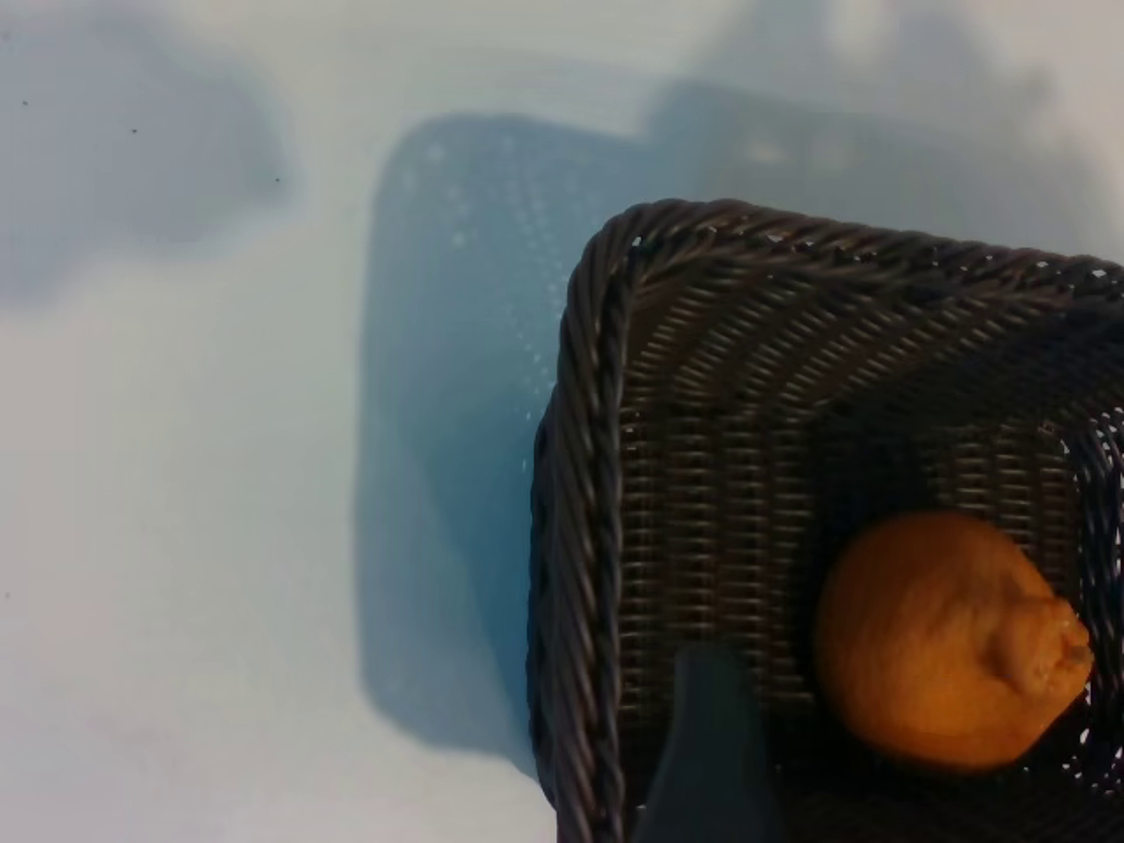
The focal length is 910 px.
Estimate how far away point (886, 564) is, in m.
0.295
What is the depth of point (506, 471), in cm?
29.5
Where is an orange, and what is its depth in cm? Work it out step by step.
Location: (949, 641)
Opposite edges: (852, 734), (1028, 558)
Apparent span = √((1028 − 852)² + (734 − 558)²) = 249 px
Real span ≈ 8.0 cm
Distance from the camera = focal length × real span ÷ apparent span = 910 × 8.0 ÷ 249 = 29.2 cm
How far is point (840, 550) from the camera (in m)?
0.318
